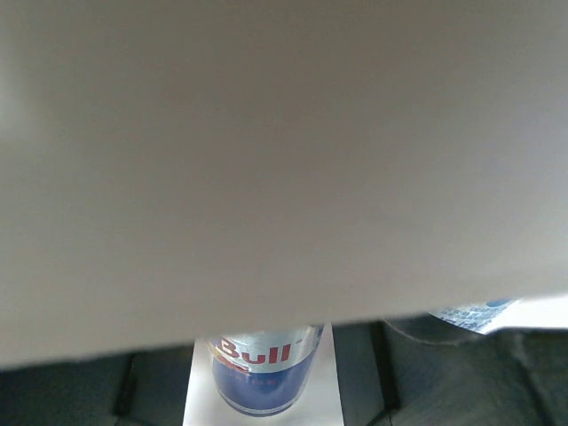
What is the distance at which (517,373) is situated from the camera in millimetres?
34

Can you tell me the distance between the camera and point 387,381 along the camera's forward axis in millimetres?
66

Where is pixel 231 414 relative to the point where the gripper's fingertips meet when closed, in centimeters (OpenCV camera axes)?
(-2.1, 8.6, 3.0)

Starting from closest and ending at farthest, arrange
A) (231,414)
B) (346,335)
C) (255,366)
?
(346,335) → (255,366) → (231,414)

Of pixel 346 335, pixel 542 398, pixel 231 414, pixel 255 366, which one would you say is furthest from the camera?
pixel 231 414

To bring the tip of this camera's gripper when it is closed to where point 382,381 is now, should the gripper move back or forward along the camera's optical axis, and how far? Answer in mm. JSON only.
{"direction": "back", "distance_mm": 81}

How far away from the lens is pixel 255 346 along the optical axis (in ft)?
0.40

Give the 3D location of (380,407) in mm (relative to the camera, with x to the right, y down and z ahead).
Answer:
(20, 39, 70)

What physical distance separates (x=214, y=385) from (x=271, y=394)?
0.05 meters

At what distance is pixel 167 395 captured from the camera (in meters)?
0.10

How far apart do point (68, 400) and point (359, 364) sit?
6.3 centimetres

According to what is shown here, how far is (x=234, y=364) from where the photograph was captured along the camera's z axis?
134mm

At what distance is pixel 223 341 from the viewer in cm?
12.4

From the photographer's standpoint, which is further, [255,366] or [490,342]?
[255,366]

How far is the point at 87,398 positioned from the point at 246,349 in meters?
0.07

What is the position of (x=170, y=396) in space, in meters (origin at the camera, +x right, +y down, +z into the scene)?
(-0.032, 0.052, 0.098)

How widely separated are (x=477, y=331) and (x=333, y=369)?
0.10 m

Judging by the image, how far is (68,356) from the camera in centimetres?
5.3

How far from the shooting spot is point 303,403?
185 millimetres

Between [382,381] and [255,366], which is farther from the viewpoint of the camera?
[255,366]

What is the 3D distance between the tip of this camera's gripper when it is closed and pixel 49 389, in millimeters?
102

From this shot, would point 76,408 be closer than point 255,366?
Yes

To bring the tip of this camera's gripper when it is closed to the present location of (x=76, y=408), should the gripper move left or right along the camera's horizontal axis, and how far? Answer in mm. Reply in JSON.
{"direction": "left", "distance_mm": 30}

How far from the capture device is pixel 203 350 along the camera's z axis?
200 millimetres

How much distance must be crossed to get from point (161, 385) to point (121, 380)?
25 mm

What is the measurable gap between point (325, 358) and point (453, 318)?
10.7 centimetres

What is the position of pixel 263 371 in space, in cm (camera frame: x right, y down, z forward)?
(-0.8, 6.1, 13.5)
